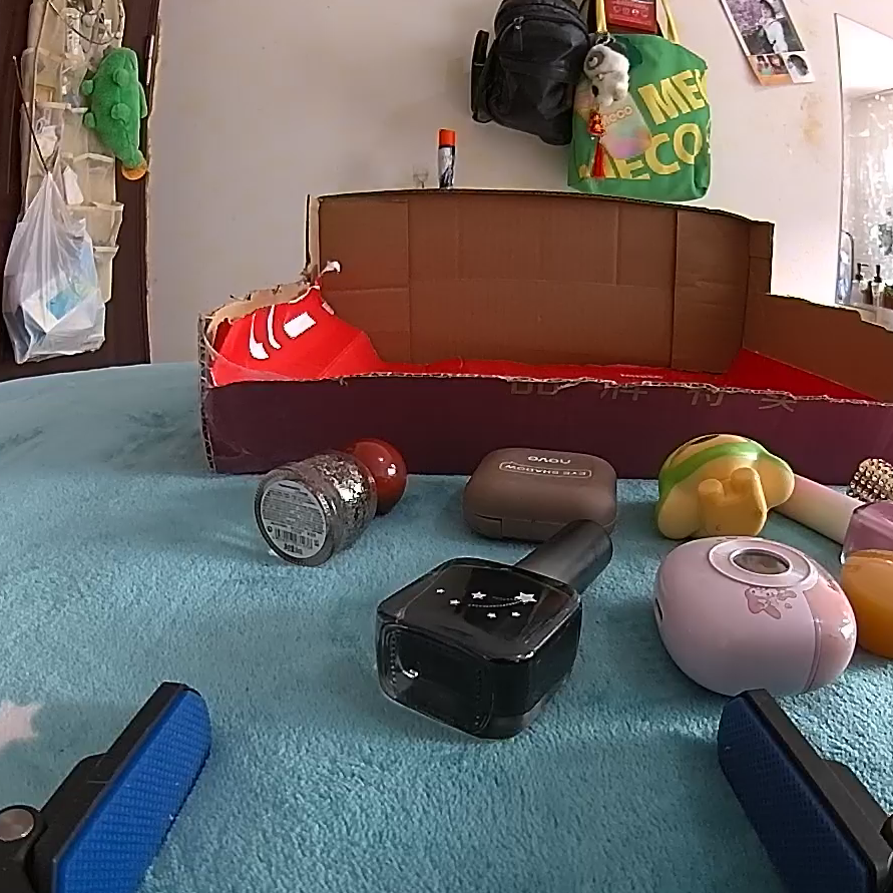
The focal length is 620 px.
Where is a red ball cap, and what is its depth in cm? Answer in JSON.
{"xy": [381, 474], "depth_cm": 19.8}
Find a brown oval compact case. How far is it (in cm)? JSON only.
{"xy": [539, 492], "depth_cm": 18.5}
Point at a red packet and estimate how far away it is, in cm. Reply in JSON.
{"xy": [292, 345], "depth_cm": 34.2}
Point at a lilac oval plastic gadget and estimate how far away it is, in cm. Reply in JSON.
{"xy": [753, 615], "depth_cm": 11.2}
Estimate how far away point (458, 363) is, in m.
0.457
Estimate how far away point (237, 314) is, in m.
0.257
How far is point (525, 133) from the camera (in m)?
1.181
